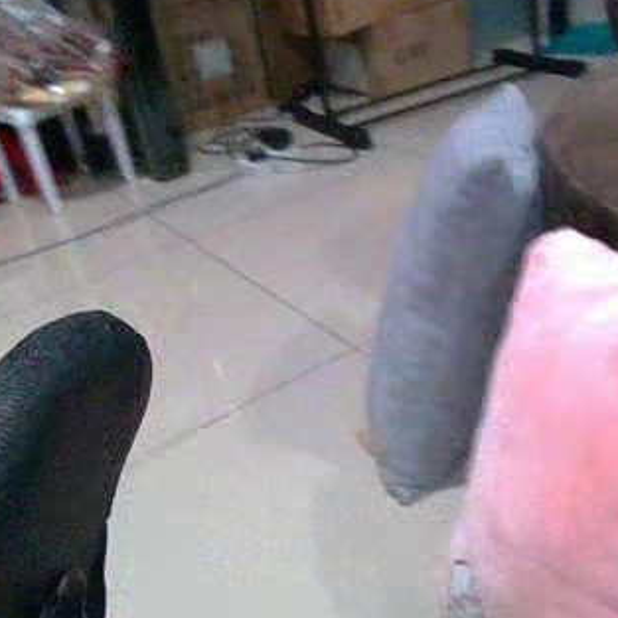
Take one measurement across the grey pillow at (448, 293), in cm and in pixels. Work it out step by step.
Actual size ≈ 47.6 cm
Opposite edges: (391, 495), (509, 85)
Apparent size = √((509 − 391)² + (495 − 85)²) = 427 px
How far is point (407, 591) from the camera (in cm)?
79.5
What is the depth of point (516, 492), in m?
0.60
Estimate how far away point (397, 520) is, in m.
0.88
